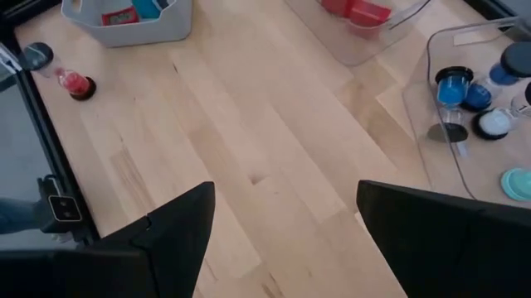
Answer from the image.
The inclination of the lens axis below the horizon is 73°.
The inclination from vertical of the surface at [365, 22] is 3°.
